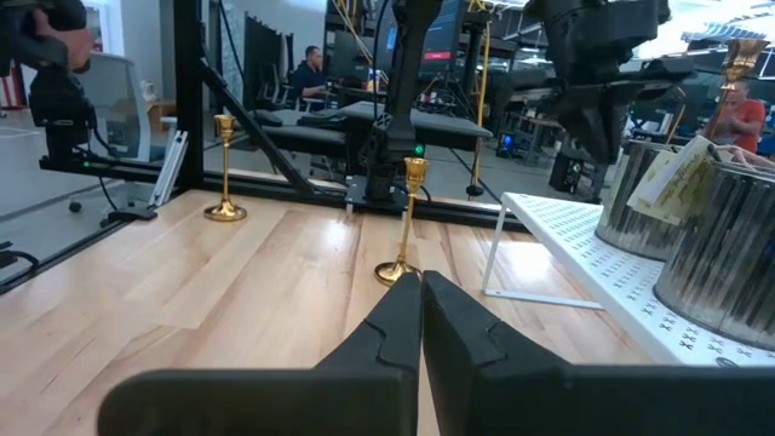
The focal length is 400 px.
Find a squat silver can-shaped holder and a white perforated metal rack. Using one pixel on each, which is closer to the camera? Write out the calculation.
Squat silver can-shaped holder: pixel (715, 286), depth ≈ 22.3 cm
White perforated metal rack: pixel (618, 274), depth ≈ 28.9 cm
Depths: 22.3 < 28.9
Answer: squat silver can-shaped holder
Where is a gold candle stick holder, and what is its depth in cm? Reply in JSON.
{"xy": [227, 212], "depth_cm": 64.3}
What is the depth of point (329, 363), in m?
0.060
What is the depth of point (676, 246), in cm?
25.4
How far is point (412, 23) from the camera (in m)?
0.641
